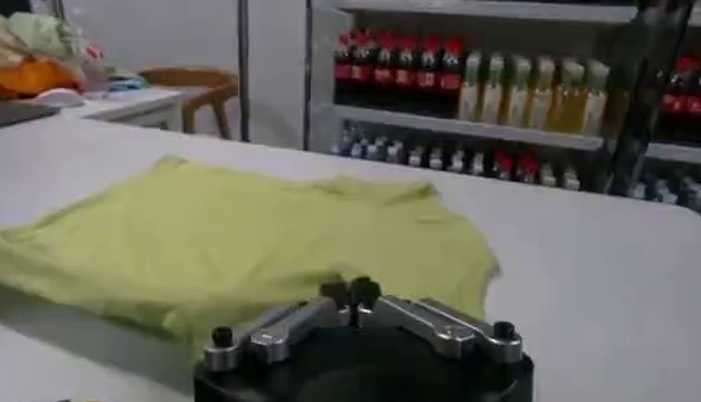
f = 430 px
1. Tell me which of point (83, 334) and point (417, 129) is more distant from the lens. Reply in plain English.
Point (417, 129), I'd say.
2. depth from camera for point (668, 52)
Reply in plain English.
Roughly 1090 mm from the viewpoint.
3. distance from camera to point (26, 376)? Reply in plain English.
294 mm from the camera.
4. Taking depth into account, what's the distance between point (62, 371) and point (668, 52)? Reply in plain English.
Roughly 1374 mm.
5. So how far is point (83, 334) from point (141, 142)? Reply in plain English.
Best guess: 545 mm.
6. Which is further off, point (141, 142) or point (603, 88)? Reply in plain English.
Point (603, 88) lies farther out.
7. What's the z-distance of point (62, 371) from the camera? Reply in plain English.
The camera is 301 mm from point (62, 371).
